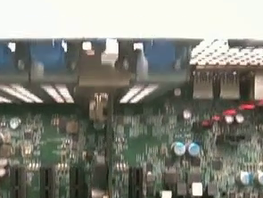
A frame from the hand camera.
Camera-to-point at (x=221, y=61) range? Use cm. Just the number. 21.4
Camera-to-motherboard @ (x=68, y=158) range? Use cm. Just the number. 24.0
Camera-to-point at (x=185, y=195) range? Use cm. Just the number. 23.2
